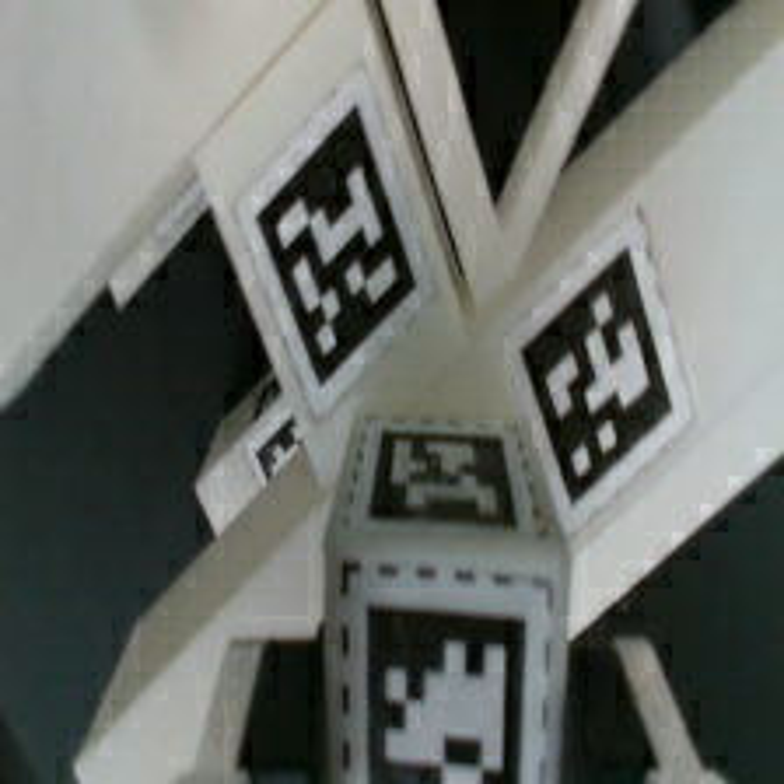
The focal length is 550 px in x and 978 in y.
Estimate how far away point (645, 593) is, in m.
0.212
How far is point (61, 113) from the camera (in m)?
0.088
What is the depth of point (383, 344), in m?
0.097
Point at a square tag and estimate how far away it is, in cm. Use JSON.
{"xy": [327, 225], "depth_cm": 9.3}
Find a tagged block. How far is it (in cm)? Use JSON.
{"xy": [446, 635], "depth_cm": 6.6}
